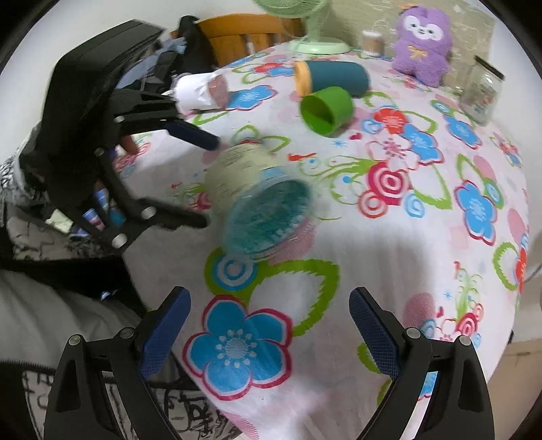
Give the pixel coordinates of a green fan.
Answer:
(308, 20)

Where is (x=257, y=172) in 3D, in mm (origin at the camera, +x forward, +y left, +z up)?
(129, 8, 37)

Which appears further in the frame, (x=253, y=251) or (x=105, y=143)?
(x=253, y=251)

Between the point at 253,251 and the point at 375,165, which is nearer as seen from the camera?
the point at 253,251

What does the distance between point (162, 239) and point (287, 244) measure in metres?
0.130

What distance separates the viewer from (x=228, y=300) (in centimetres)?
16.3

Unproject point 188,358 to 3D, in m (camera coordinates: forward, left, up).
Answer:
(0.145, 0.070, -0.109)

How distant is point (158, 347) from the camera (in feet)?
0.227

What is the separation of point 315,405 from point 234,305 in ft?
0.350

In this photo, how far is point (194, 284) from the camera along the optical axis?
0.174 meters

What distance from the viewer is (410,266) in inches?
5.80

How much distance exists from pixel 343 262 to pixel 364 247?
2.3 cm

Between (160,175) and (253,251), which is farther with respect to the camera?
(160,175)

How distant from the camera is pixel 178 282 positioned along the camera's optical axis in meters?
0.176

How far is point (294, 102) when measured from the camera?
26.9 centimetres

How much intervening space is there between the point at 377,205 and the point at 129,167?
357 mm

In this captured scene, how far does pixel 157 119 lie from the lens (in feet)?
0.472

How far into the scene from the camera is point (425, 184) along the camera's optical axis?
6.95 inches
